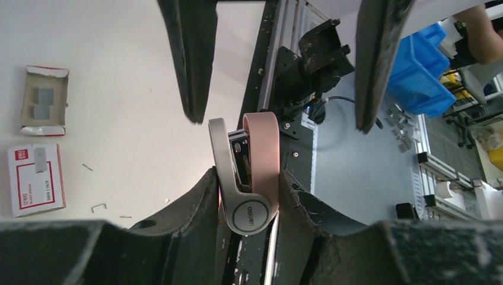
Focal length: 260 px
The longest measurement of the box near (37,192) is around 2.7 inches.
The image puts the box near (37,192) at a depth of 9.5 inches.
